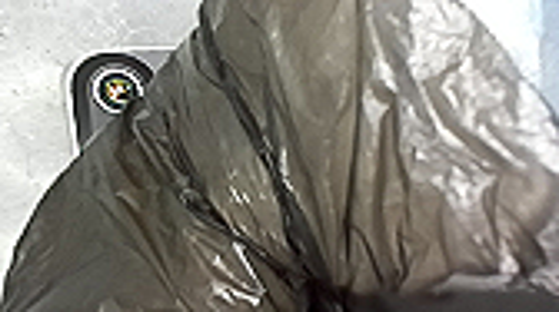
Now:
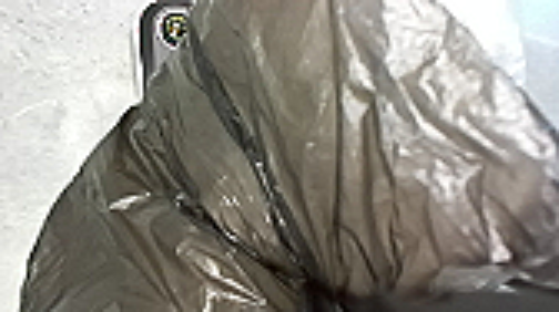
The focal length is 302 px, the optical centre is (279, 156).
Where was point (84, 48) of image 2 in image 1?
[3, 77]
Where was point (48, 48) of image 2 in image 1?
out of view
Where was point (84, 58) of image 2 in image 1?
[4, 89]
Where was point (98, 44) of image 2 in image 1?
[20, 73]
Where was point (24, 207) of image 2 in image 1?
out of view
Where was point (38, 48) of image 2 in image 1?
out of view
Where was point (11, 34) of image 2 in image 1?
out of view
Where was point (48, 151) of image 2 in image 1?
out of view
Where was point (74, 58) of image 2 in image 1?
out of view
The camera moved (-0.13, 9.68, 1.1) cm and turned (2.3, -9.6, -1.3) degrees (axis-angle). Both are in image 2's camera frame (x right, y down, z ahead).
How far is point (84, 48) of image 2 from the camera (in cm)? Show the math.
Same point in image 1: (3, 77)
Lens distortion: small
With the camera's turn undone = (3, 77) rotated by (-2.3, 9.6, 1.3) degrees = (88, 94)
Shift in y = 94 - 48 = 46 px
Pixels from centre = 94 - 156 = -62 px
Depth = (focal length × move down - pixels from centre × move ahead) / shift = (302 × 9.68 - (-62) × 1.1) / 46 = (2923.36 - (-68.2)) / 46 = 2991.56 / 46 = 65.0 cm
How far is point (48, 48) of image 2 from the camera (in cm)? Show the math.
Same point in image 1: out of view, so can't triangulate
Depth ≈ 62.2 cm
